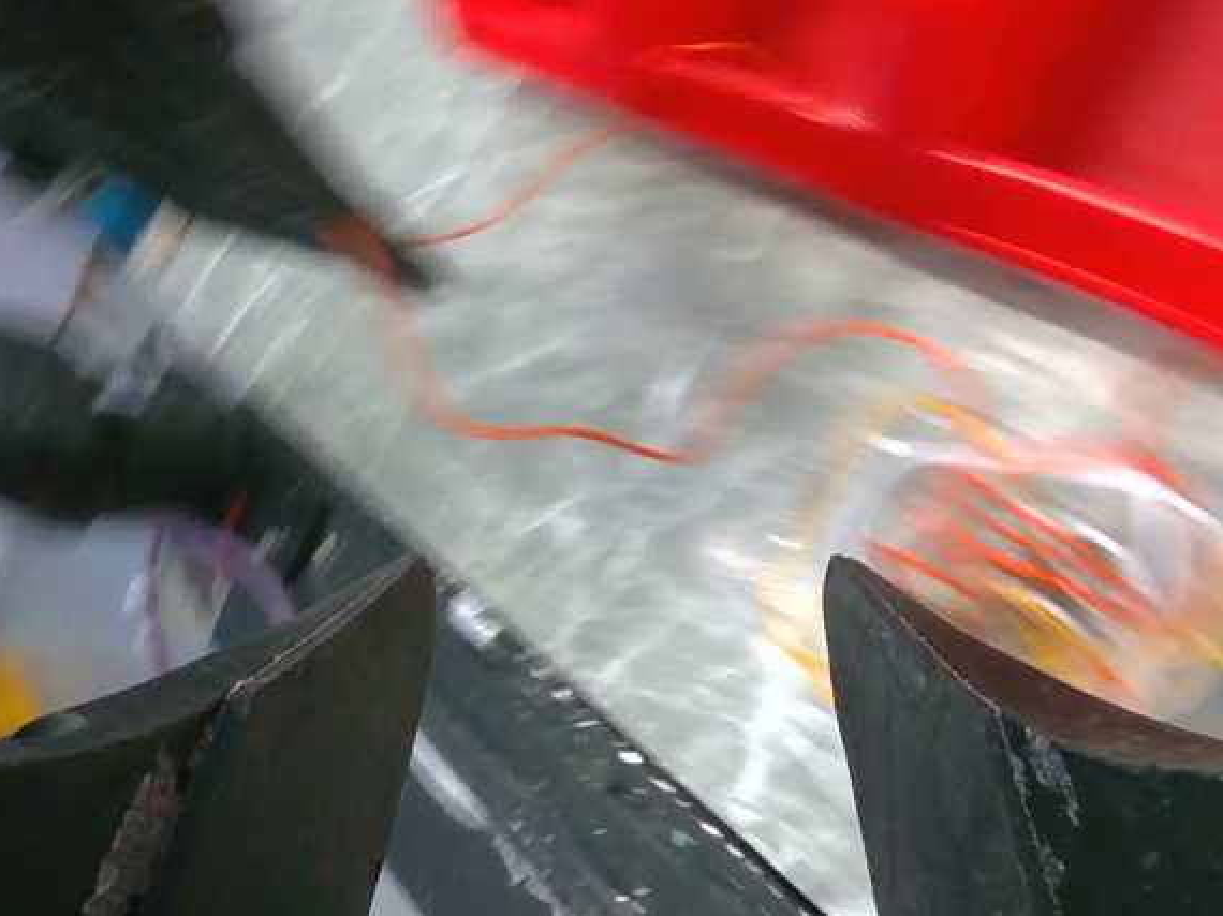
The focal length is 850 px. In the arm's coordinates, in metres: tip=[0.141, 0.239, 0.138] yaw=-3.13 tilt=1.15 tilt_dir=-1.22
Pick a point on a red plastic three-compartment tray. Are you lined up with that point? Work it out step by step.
Red plastic three-compartment tray: pixel (1097, 121)
Spot straight below the gripper: (905, 590)
Offset right in the image: about 0.063 m
Offset up in the image: about 0.132 m
Image right, in the arm's axes = (cos(yaw), sin(yaw)) = (cos(-3.13), sin(-3.13)) = (-1.000, -0.012)
Image up, in the arm's axes = (-sin(yaw), cos(yaw)) = (0.012, -1.000)
Move = offset right * image right + offset up * image up = 0.063 * (-1.000, -0.012) + 0.132 * (0.012, -1.000) = (-0.061, -0.133) m
Goal = tip + move = (0.141, 0.239) + (-0.061, -0.133) = (0.080, 0.106) m
Length of the move = sqrt((-0.061)^2 + (-0.133)^2) = 0.146 m
Lined up (within 0.02 m)? 0.146 >= 0.02, so no
